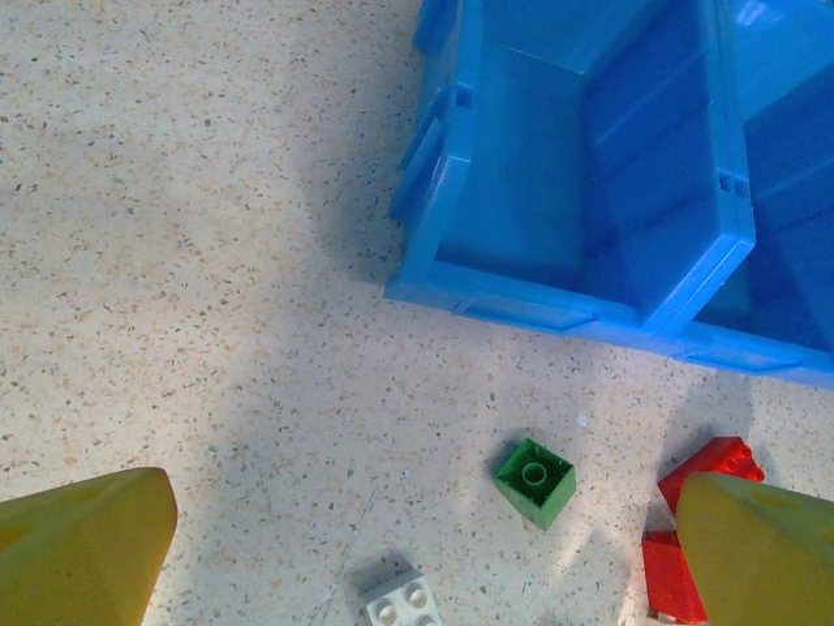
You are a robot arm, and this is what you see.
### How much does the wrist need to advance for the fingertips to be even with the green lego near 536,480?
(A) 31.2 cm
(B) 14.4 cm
B

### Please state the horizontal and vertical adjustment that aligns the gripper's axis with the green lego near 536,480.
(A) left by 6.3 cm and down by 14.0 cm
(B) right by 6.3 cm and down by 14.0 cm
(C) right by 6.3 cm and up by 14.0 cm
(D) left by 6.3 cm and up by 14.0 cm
B

